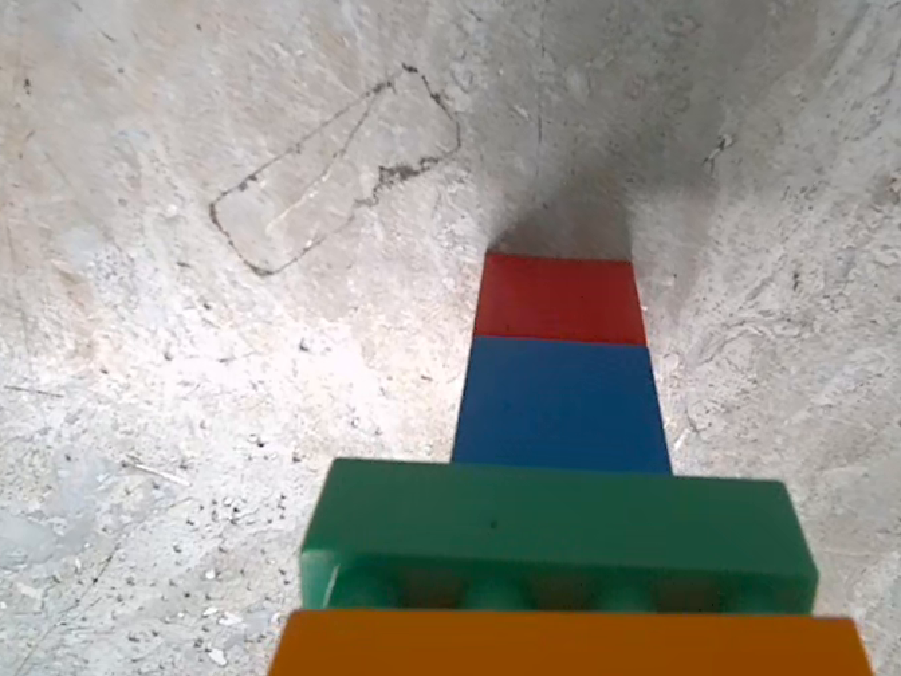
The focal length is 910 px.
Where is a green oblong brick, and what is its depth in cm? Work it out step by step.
Pixel: (452, 533)
Endpoints: (306, 533), (805, 539)
Size in the image = sqrt((805 - 306)**2 + (539 - 533)**2) = 499 px
Physical size ~ 6.3 cm
Distance from the camera = focal length * physical size / size in the image = 910 * 6.3 / 499 = 11.5 cm
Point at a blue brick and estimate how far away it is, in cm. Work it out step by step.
Pixel: (559, 404)
Endpoints: (462, 398), (658, 410)
Size in the image = sqrt((658 - 462)**2 + (410 - 398)**2) = 196 px
Physical size ~ 3.2 cm
Distance from the camera = focal length * physical size / size in the image = 910 * 3.2 / 196 = 14.9 cm
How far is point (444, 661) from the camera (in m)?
0.093
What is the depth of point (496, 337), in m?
0.165
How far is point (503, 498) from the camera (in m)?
0.118
